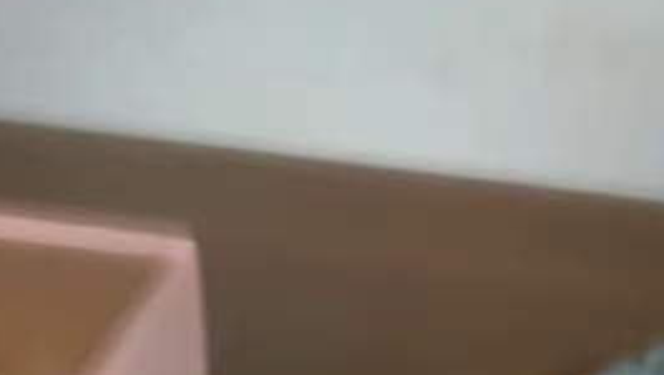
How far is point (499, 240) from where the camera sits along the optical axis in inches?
22.62

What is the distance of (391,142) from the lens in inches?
26.43

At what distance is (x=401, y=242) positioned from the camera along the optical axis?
57.2 centimetres

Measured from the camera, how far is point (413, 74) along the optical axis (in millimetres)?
638

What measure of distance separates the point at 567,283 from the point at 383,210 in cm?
14.8

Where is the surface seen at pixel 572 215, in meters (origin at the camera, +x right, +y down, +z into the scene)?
(0.182, 0.021, 0.603)

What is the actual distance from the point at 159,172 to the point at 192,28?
0.12 meters

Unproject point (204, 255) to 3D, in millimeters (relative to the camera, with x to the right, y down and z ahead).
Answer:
(-82, 44, 557)

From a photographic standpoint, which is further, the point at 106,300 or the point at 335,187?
the point at 335,187

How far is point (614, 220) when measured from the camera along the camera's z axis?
600mm

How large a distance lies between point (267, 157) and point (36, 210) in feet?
0.59

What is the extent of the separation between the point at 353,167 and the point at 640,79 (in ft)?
0.78

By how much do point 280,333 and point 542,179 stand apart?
27.6 cm

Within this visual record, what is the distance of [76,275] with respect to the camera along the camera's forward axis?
41.8 centimetres

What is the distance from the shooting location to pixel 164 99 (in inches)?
27.67

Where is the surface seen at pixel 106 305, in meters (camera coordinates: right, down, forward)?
(-0.110, 0.058, 0.422)

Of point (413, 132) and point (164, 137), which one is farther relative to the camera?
point (164, 137)

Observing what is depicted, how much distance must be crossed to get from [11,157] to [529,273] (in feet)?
1.37

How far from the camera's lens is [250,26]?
0.65m

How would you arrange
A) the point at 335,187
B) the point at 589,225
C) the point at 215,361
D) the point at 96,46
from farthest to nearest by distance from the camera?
the point at 96,46, the point at 335,187, the point at 589,225, the point at 215,361

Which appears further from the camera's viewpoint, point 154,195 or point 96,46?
point 96,46

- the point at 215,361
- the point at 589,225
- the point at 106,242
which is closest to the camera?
the point at 106,242

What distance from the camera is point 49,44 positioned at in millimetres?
704
